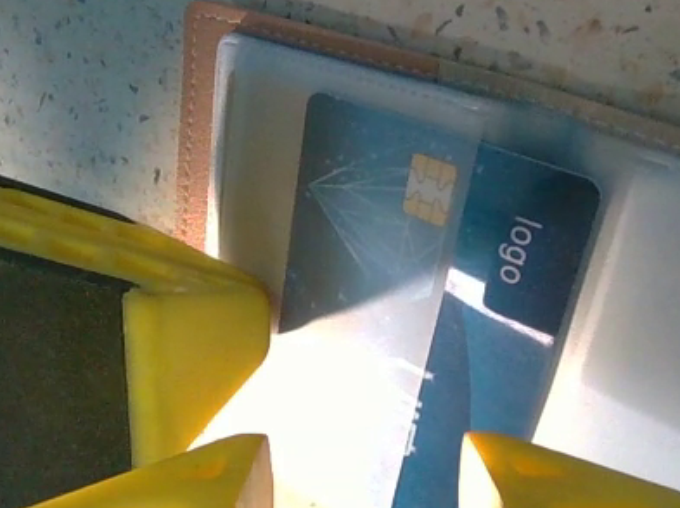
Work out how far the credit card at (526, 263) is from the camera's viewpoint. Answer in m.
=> 0.109 m
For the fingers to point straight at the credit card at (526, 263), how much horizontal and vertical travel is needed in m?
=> 0.026 m to the right / 0.017 m up
